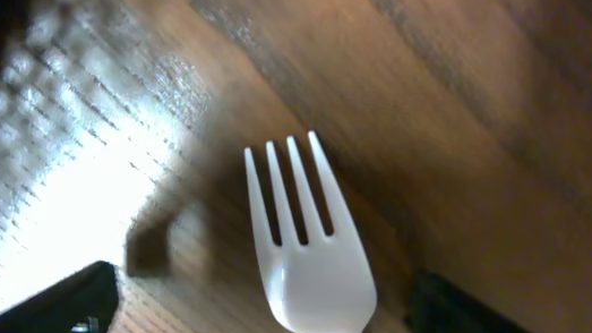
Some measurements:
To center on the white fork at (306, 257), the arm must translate right.
